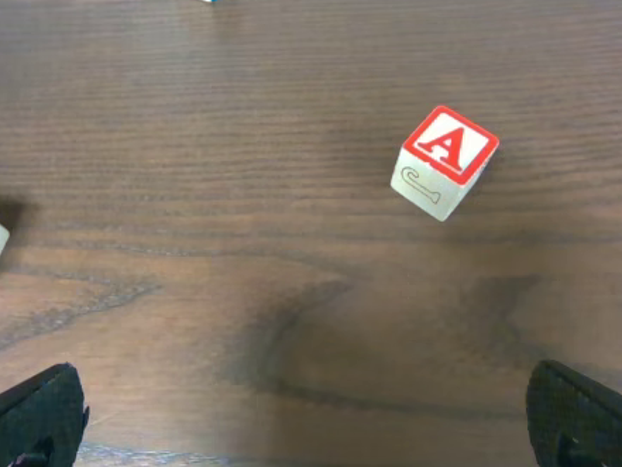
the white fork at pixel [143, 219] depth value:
White fork not visible
the spot at pixel [595, 375] depth:
176 mm
camera depth of the spot at pixel [601, 247]:
198 mm
camera depth of the block at pixel [446, 160]:
180 mm
